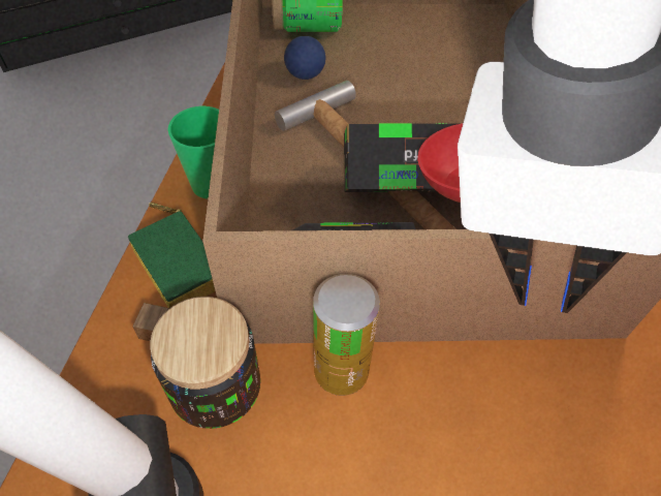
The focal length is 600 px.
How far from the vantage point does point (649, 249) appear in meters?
0.278

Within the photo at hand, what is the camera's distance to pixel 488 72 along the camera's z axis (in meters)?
0.284

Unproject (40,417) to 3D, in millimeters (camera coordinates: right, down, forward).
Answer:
(-142, 83, 296)

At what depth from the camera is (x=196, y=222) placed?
2.266ft

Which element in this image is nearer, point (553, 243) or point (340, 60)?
point (553, 243)

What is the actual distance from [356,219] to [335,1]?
0.349 m

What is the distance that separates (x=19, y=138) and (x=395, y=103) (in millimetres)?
1569

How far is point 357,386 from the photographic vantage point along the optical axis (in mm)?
561

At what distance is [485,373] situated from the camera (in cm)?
58.7

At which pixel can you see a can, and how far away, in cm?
[344,332], 46.7 cm

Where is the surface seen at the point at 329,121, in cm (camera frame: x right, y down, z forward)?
(-0.1, -15.8, 75.7)

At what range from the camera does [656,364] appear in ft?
1.954

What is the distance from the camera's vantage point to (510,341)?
1.993ft

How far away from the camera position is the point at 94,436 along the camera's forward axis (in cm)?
34.1

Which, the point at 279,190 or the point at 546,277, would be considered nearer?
the point at 546,277

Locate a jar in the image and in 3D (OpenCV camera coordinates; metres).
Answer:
[206,362], at (-0.099, 0.091, 0.481)

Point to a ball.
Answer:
[305, 57]

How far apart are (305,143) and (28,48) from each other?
1.764 metres

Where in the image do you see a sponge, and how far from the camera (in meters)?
(174, 258), 0.624 meters

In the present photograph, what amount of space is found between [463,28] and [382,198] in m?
0.371

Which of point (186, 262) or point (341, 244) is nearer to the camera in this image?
point (341, 244)
